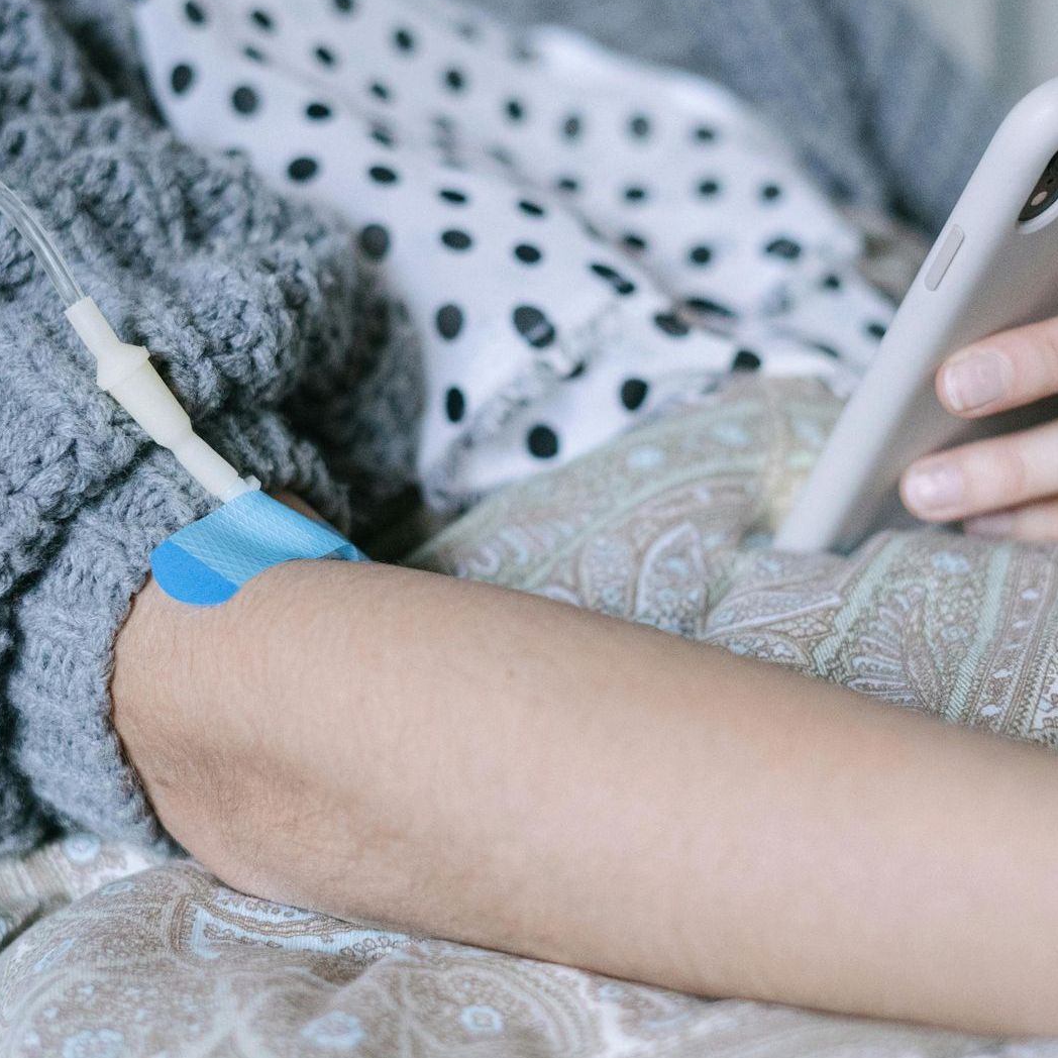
Looking through the camera, the white plastic connector is about 34cm away.
Looking through the camera, the point at <659, 466> is about 43cm away.
Looking through the camera, the smartphone is about 38cm away.
Looking through the camera, the point at <269, 628> is about 32cm away.
Looking through the camera, the point at <319, 785> is about 32cm away.
Looking through the camera, the point at <888, 403> is about 39cm away.
The vector from the white plastic connector near <152, 402> to the smartphone near <1034, 247> has a length of 19cm.
